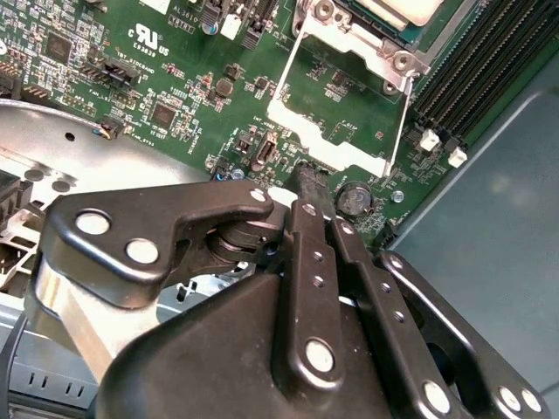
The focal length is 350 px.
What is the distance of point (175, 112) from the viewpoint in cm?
19.0

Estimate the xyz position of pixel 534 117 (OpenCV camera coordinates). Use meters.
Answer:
(0.129, -0.046, 0.173)

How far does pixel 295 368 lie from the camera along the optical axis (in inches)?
2.31

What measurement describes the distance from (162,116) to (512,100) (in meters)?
0.193

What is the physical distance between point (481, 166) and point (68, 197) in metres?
0.198

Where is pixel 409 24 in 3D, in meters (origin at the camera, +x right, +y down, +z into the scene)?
(0.061, -0.087, 0.161)

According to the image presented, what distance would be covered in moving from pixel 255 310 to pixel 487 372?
6.2 cm

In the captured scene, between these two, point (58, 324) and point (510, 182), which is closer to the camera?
point (58, 324)

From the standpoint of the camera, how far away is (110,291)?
67 mm

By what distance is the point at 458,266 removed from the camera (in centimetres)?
17.6

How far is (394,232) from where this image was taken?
0.743ft

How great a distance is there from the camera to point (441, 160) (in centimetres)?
20.6

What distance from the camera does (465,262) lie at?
0.571 ft

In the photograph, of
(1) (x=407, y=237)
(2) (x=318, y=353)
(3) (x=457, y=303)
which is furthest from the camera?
(1) (x=407, y=237)

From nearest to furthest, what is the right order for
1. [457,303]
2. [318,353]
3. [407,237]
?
[318,353], [457,303], [407,237]

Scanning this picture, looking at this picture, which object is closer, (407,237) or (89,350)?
(89,350)

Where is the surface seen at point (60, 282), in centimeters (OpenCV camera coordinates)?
(-4.4, 1.5, 7.0)

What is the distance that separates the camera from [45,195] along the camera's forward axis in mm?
217

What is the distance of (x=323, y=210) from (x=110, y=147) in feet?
0.500

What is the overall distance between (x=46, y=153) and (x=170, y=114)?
9.3 centimetres

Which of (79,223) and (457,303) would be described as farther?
(457,303)

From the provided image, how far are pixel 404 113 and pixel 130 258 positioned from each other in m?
0.166

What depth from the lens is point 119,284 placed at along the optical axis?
6.6 cm
